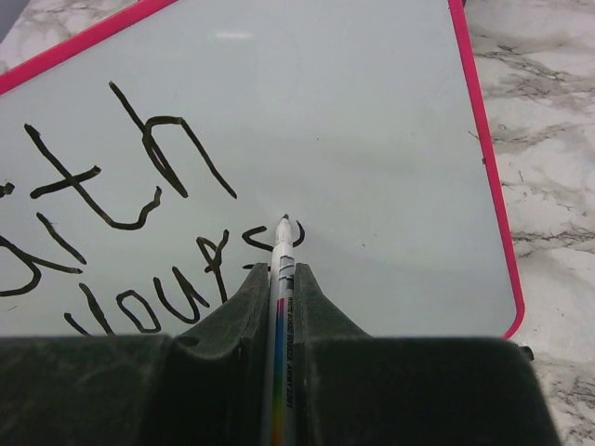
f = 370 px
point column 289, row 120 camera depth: 168 mm.
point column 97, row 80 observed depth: 148 mm.
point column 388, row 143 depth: 181 mm.
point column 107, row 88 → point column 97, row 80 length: 5 mm.
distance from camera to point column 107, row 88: 150 mm.
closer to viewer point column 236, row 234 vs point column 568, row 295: Point column 236, row 234.
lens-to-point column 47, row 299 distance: 186 mm.
